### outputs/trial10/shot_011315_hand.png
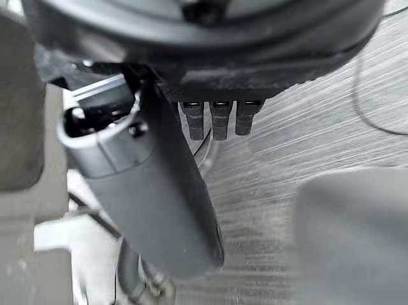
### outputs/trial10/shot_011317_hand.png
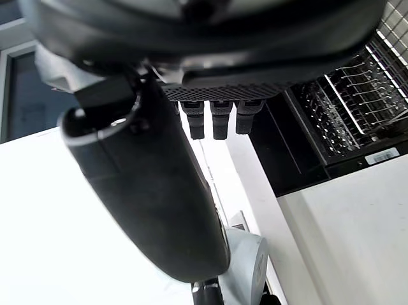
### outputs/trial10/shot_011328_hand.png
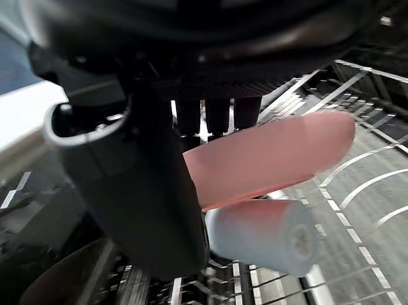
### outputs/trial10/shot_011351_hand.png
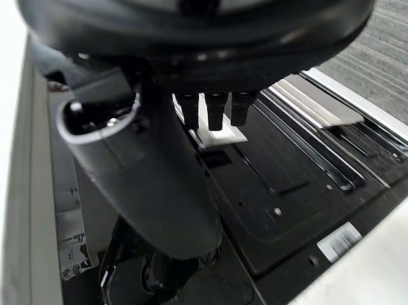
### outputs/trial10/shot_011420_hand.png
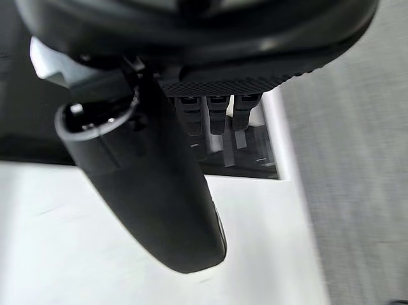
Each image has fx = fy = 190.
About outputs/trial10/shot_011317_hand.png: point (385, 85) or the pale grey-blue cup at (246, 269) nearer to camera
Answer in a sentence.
Between point (385, 85) and the pale grey-blue cup at (246, 269), the one closer to the camera is the pale grey-blue cup at (246, 269).
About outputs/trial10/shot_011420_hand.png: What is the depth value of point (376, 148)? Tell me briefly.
The camera is separated from point (376, 148) by 50.5cm.
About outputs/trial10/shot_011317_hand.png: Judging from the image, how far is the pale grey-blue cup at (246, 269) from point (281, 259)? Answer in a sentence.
Measured in 3D, the distance from the pale grey-blue cup at (246, 269) to point (281, 259) is 8.8cm.
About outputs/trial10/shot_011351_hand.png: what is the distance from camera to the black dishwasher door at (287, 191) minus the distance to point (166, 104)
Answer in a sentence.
Relative to point (166, 104), the black dishwasher door at (287, 191) is further back by 14.8cm.
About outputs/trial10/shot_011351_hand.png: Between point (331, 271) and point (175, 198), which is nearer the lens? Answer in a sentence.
Out of point (175, 198) and point (331, 271), closest to the camera is point (175, 198).
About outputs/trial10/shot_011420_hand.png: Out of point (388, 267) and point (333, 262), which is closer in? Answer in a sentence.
Between point (388, 267) and point (333, 262), the one that comes first in depth is point (388, 267).
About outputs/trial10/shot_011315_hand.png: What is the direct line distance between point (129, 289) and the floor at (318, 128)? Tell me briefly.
From point (129, 289) to the floor at (318, 128) it is 62.8cm.
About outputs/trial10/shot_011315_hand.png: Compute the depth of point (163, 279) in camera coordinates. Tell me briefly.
The camera sees point (163, 279) at a depth of 44.5cm.
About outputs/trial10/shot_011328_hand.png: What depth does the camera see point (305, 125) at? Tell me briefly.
The scene depth at point (305, 125) is 9.2cm.
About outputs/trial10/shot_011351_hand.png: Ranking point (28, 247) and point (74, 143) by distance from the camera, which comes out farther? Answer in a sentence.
Of point (28, 247) and point (74, 143), the one farther from the camera is point (28, 247).
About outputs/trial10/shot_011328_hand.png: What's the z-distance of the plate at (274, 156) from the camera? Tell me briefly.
From the lens, the plate at (274, 156) is about 8.9cm away.
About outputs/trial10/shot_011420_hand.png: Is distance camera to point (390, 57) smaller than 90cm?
Yep.
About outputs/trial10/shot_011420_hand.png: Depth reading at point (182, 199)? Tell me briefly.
The z-distance from the camera to point (182, 199) is 6.1cm.
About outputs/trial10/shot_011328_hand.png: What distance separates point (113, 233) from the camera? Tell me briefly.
Point (113, 233) appears at a camera distance of 6.2cm.
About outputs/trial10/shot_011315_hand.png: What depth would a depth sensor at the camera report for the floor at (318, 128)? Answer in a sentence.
Seen from the camera, the floor at (318, 128) lies at a depth of 57.0cm.
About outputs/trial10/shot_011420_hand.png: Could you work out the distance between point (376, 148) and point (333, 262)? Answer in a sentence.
The direct distance between point (376, 148) and point (333, 262) works out to 33.4cm.
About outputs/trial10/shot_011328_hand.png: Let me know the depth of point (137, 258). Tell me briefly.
The distance between the lens and point (137, 258) is 7.1cm.
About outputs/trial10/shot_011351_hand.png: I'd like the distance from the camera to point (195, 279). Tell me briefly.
The scene depth at point (195, 279) is 13.4cm.
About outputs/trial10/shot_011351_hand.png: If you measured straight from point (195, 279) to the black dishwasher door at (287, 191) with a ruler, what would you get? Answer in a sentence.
The black dishwasher door at (287, 191) lies at a distance from point (195, 279) of about 12.7cm.
